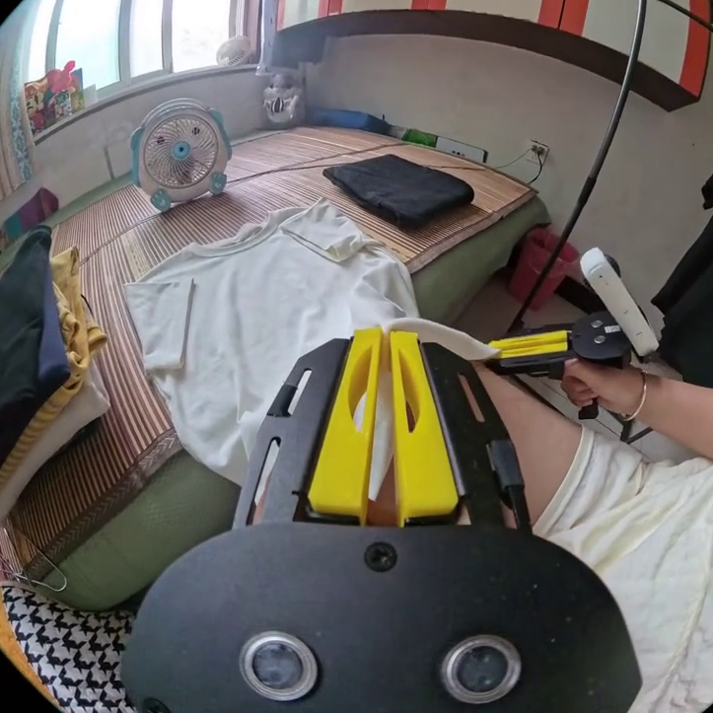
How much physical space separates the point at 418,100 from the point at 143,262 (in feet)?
5.199

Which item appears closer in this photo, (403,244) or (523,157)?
(403,244)

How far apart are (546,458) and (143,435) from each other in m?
0.482

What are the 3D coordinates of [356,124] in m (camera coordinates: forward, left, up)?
(1.265, 0.034, 1.328)

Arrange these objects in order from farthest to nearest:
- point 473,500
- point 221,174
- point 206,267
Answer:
point 221,174
point 206,267
point 473,500

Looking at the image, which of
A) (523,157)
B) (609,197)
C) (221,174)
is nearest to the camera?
(221,174)

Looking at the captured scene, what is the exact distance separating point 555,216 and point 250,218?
54.49 inches

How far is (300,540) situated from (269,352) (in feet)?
1.170

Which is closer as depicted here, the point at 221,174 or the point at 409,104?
the point at 221,174

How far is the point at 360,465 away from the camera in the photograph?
0.234 feet

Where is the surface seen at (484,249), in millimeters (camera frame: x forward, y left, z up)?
(636, -329, 279)

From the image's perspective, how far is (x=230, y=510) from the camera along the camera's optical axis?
0.310 metres

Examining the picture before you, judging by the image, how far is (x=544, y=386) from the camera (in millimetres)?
914

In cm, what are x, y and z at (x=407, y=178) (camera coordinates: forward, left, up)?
(68.2, -13.7, 50.7)

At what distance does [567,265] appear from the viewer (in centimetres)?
94.9

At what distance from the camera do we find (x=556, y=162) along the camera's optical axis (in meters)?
0.898

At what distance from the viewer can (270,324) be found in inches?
16.31

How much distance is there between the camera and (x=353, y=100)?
4.307ft

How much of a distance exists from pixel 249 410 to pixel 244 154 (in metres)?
1.247

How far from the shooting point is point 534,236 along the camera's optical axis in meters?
1.100

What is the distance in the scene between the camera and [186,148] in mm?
569

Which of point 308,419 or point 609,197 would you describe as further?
point 609,197

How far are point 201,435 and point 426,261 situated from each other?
0.491 m
